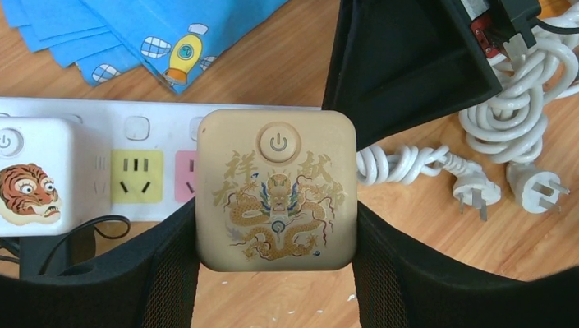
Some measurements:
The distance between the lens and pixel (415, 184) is 29 cm.
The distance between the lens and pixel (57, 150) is 16 cm.
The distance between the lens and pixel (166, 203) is 23 cm.
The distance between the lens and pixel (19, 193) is 16 cm.
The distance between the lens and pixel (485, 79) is 14 cm.
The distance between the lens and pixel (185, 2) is 25 cm.
